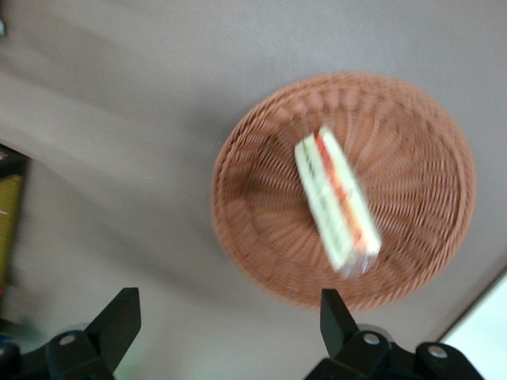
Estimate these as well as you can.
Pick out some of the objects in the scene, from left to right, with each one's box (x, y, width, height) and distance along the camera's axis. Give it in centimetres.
black and yellow box: [0, 144, 29, 151], 41.2 cm
brown wicker basket: [212, 72, 263, 238], 36.8 cm
wrapped sandwich: [295, 126, 86, 150], 28.9 cm

